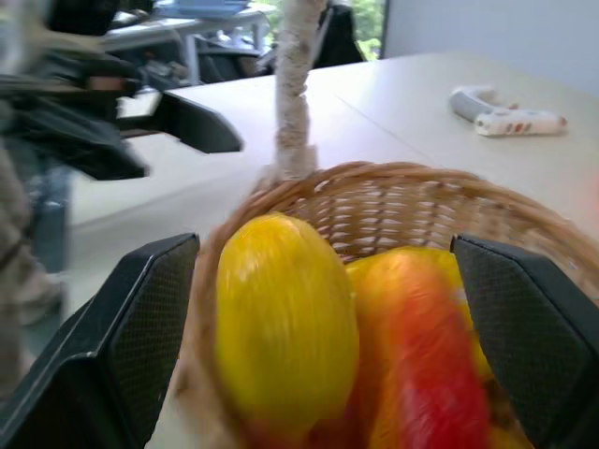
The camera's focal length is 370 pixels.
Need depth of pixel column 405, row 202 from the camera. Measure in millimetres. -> Maybe 232 mm.
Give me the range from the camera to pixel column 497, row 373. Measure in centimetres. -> The camera is 8.0 cm from pixel column 497, row 373.
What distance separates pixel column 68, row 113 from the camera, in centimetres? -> I'd say 17.9 cm.
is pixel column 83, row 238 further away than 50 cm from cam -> no
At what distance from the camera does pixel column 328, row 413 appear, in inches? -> 5.0 in or so.
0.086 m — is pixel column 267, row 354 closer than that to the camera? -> no
